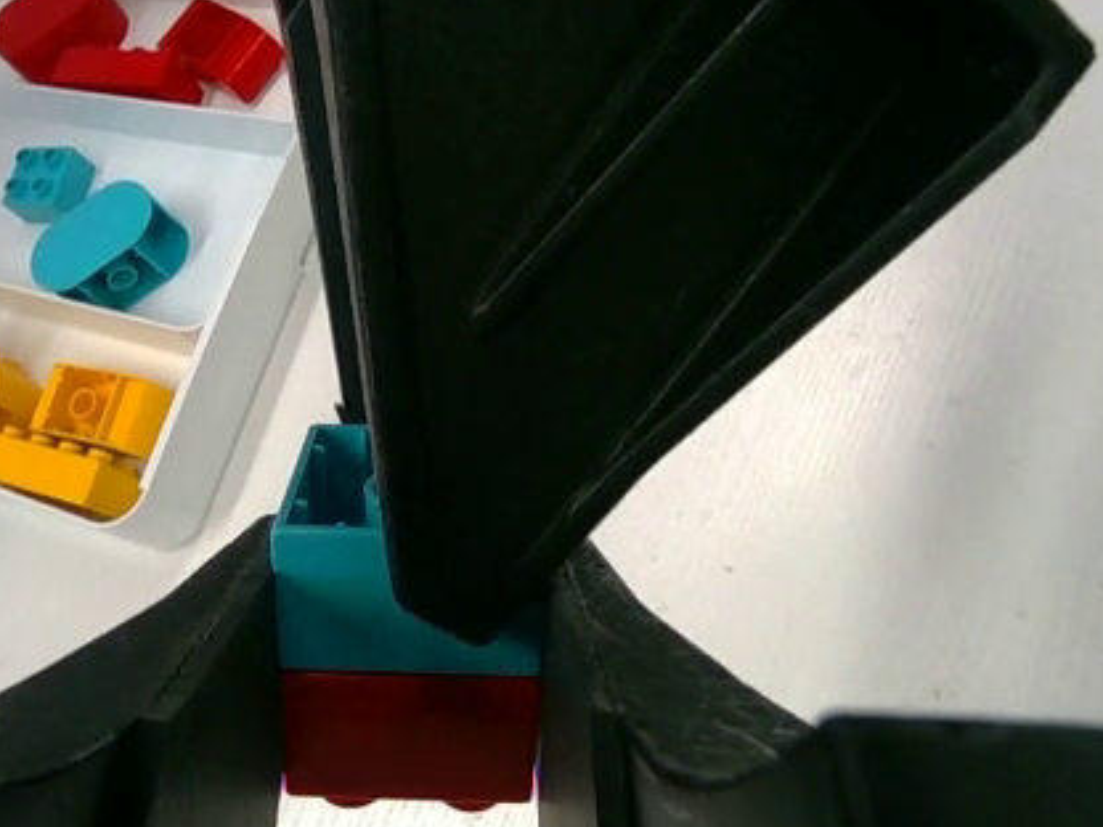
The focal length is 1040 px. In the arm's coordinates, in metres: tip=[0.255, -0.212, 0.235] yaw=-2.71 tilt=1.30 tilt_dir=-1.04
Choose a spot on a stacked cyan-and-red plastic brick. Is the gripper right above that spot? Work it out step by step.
Stacked cyan-and-red plastic brick: pixel (383, 605)
Spot straight below the gripper: (407, 545)
Offset right in the image ≈ 0.009 m (as if seen from straight overhead; perspective puts the point's pixel left of the landing spot)
Offset up in the image ≈ -0.015 m
Image right, in the arm's axes = (cos(yaw), sin(yaw)) = (cos(-2.71), sin(-2.71)) = (-0.908, -0.418)
Image up, in the arm's axes = (-sin(yaw), cos(yaw)) = (0.418, -0.908)
Move = offset right × image right + offset up × image up = 0.009 × (-0.908, -0.418) + (-0.015) × (0.418, -0.908) = (-0.014, 0.010) m
New position = tip + move = (0.255, -0.212) + (-0.014, 0.010) = (0.241, -0.202) m
Distance to move = √((-0.014)² + 0.010²) = 0.017 m
Lined up (within 0.02 m)? 0.017 < 0.02, so yes
